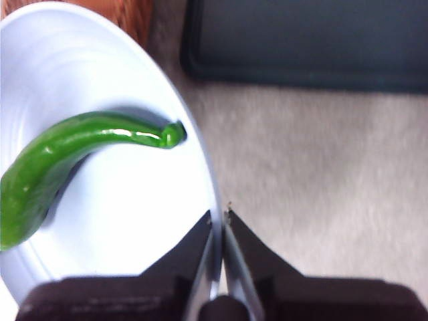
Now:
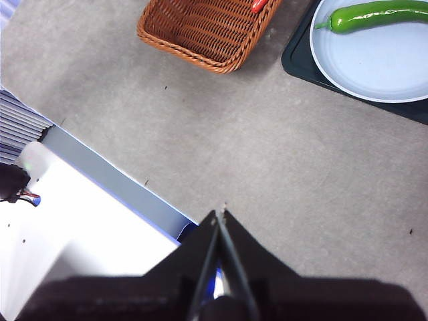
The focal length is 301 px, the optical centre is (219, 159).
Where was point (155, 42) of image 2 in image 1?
hidden
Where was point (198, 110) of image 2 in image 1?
hidden
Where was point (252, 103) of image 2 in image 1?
hidden
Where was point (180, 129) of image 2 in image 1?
hidden
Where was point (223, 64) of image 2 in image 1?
hidden
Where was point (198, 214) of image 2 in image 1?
hidden
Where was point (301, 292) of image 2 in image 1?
on the gripper
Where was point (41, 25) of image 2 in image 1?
out of view
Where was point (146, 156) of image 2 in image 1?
hidden
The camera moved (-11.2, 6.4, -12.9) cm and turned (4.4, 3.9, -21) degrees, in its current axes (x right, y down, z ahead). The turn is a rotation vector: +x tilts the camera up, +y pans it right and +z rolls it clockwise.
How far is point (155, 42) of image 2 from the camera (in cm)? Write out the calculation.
Same point in image 1: hidden, so can't triangulate
Depth by eye: about 43.5 cm
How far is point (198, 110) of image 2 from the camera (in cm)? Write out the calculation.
Same point in image 1: hidden, so can't triangulate
Depth by eye: about 45.9 cm
